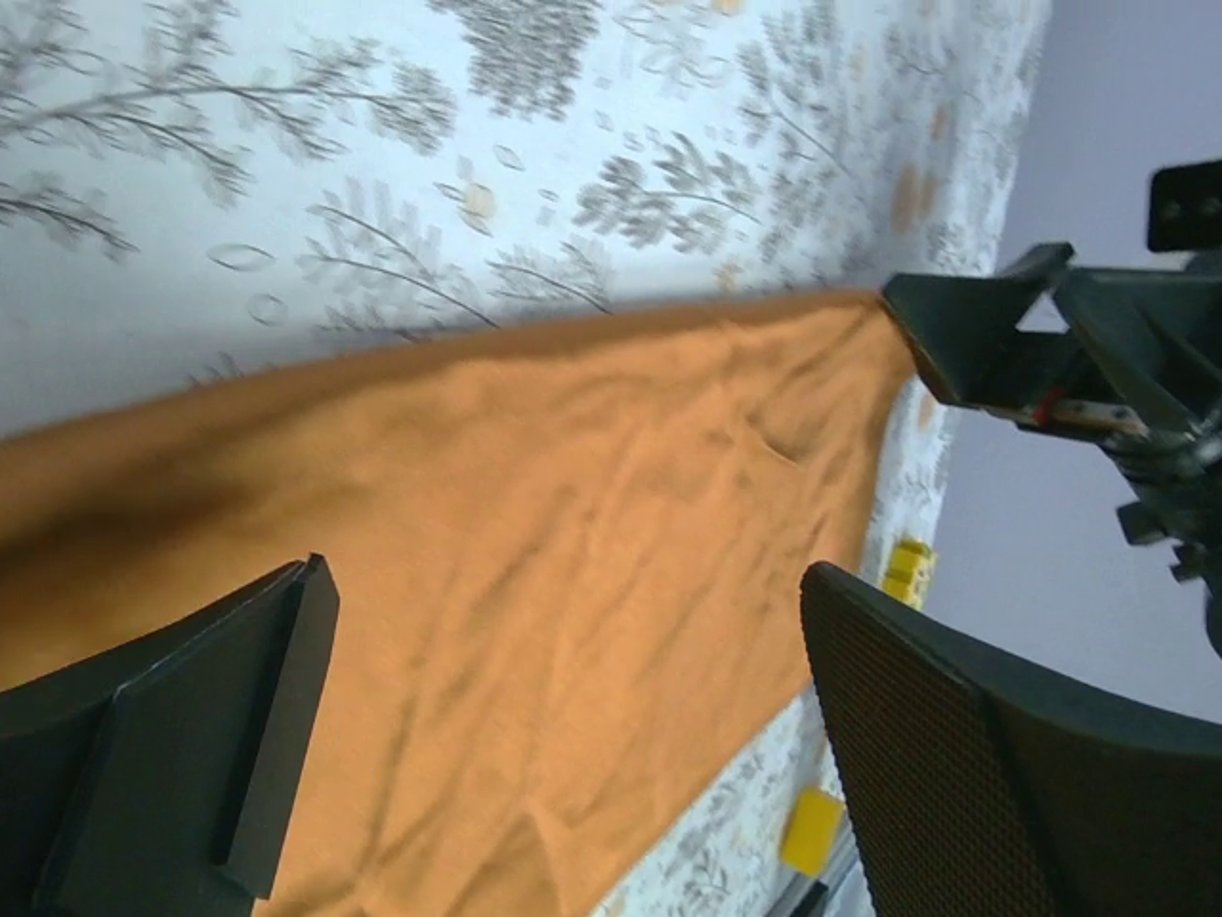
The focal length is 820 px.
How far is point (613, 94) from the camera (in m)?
0.226
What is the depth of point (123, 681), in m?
0.088
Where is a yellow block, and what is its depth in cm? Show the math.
Location: (820, 810)
Edge pixels: (797, 870), (825, 792)
Size in the image = √((825 − 797)² + (870 − 792)²) = 83 px
Physical size ≈ 5.4 cm
Depth = focal length × physical size ÷ size in the image = 820 × 5.4 ÷ 83 = 53.3 cm
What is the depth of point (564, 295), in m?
0.230
